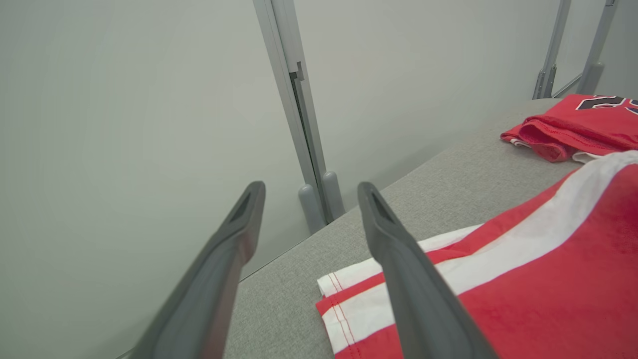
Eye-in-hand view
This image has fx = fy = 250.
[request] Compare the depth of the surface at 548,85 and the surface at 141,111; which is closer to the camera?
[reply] the surface at 141,111
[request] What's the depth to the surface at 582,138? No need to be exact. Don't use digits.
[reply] two hundred eighty-seven millimetres
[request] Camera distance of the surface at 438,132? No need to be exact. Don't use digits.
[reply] seven hundred seventy-one millimetres
